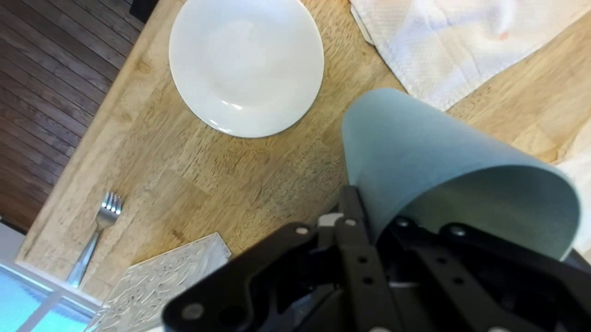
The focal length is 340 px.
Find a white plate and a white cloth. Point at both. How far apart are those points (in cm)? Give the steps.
White plate: pixel (247, 56), depth ≈ 39.2 cm
White cloth: pixel (448, 42), depth ≈ 37.9 cm
Difference across the image ≈ 22.7 cm
Depth difference = 39.2 − 37.9 = 1.3 cm
Straight-line distance = √(difference across the image² + depth difference²) = √(22.7² + 1.3²) = 22.7 cm
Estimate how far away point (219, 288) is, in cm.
9.3
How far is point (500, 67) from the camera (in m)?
0.39
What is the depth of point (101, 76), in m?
1.35
